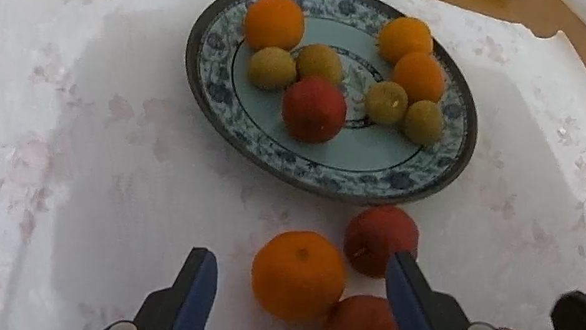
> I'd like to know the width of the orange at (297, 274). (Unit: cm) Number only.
3.4
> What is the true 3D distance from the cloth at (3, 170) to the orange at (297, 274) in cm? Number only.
14.8
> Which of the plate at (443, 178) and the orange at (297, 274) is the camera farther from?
plate
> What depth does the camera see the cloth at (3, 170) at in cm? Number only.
14.6
